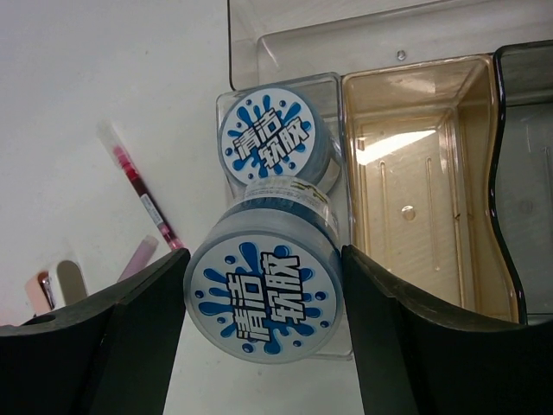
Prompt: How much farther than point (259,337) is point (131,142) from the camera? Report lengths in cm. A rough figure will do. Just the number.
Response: 18

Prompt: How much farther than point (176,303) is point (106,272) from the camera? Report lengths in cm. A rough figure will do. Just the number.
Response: 18

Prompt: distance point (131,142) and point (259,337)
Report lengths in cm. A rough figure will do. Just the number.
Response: 24

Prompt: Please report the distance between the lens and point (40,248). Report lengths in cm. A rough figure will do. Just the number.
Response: 32

